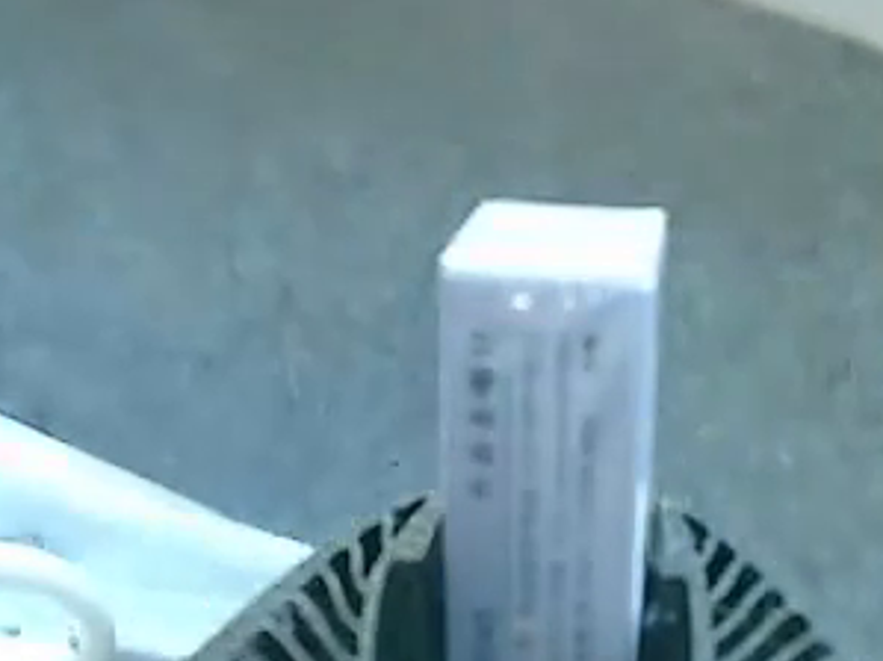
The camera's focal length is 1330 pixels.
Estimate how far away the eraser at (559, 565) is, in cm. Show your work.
Actual size: about 1.8 cm
Endpoints: (444, 560), (645, 570)
Size in the image = sqrt((645 - 444)^2 + (570 - 560)^2) = 201 px
Depth = focal length * actual size / size in the image = 1330 * 1.8 / 201 = 11.9 cm
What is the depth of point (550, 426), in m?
0.111
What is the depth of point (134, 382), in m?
0.383
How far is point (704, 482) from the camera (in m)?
0.356
